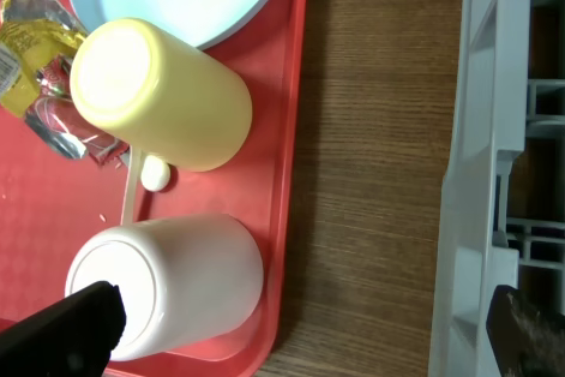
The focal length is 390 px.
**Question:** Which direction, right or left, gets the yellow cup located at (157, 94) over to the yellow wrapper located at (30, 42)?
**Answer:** left

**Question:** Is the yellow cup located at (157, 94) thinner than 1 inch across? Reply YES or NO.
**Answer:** NO

